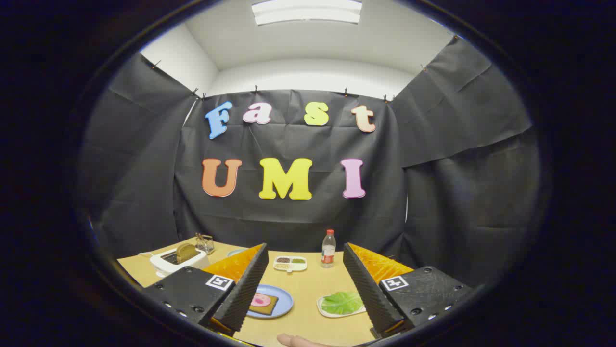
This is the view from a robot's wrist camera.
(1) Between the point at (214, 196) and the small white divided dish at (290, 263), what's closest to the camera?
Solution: The small white divided dish at (290, 263).
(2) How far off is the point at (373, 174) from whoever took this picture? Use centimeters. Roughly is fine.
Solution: 104 centimeters.
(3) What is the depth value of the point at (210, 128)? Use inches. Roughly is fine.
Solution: 39 inches.
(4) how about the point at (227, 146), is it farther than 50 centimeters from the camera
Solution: Yes.
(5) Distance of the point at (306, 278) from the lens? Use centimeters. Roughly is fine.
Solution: 52 centimeters.
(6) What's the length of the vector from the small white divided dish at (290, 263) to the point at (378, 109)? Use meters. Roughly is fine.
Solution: 1.39 meters.
